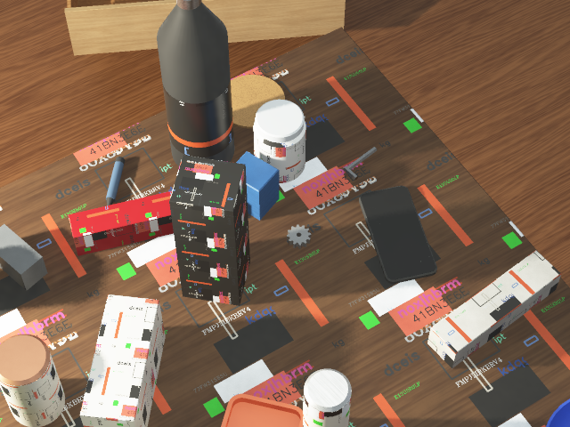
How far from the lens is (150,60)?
3021 millimetres

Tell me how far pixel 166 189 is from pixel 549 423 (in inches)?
23.52

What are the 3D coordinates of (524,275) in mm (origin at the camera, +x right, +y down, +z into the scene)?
(302, 78, 1541)

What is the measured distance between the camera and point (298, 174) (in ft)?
5.475

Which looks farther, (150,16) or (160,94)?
(160,94)

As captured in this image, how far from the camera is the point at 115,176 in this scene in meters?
1.664

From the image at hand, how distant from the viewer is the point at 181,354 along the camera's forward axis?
5.008ft

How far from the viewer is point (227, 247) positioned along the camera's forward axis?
1453 mm

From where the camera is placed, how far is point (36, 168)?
9.305 ft

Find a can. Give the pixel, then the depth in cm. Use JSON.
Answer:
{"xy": [30, 381], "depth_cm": 137.4}

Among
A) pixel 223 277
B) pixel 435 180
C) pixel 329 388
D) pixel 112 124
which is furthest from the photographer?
pixel 112 124

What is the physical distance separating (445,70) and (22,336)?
1.810 meters

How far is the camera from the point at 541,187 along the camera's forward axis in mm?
2803

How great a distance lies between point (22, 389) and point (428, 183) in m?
0.621

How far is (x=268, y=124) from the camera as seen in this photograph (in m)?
1.596

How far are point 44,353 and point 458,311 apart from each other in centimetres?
50.4

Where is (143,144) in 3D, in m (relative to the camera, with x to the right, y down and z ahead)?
(-0.198, -0.097, 1.711)

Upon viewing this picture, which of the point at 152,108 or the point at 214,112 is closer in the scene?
the point at 214,112
